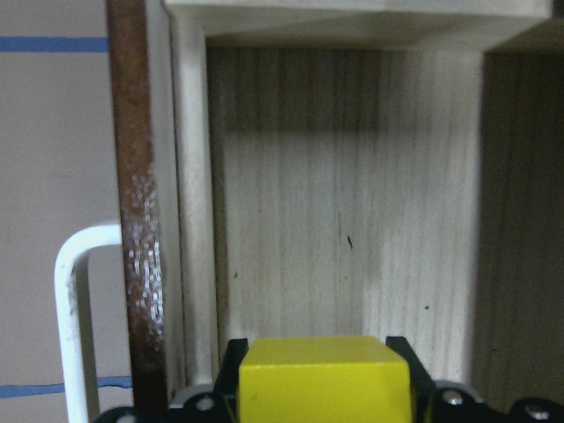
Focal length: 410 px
Input: Estimate the camera's range to the surface at (x=149, y=218). Answer in a sentence.
Output: It's about 4.7 inches away.
Input: How far does the surface at (x=55, y=32) lie from the point of view of this shot? Answer in a sentence.
Output: Its depth is about 10.5 inches.
Input: The surface at (x=46, y=71) closer than the surface at (x=124, y=236)? Yes or no?
Output: No.
Input: Taking 9 inches as the threshold, is the surface at (x=148, y=70) beyond it from the camera? Yes or no?
Output: No.
Input: Estimate the true distance between the surface at (x=46, y=71) and the surface at (x=148, y=70). Tell me briefly.
Output: Straight line: 8.0 inches.
Input: Please compare the surface at (x=543, y=150) and the surface at (x=27, y=263) and say which is nearer to the camera. Tell me briefly.
Output: Closer: the surface at (x=543, y=150)
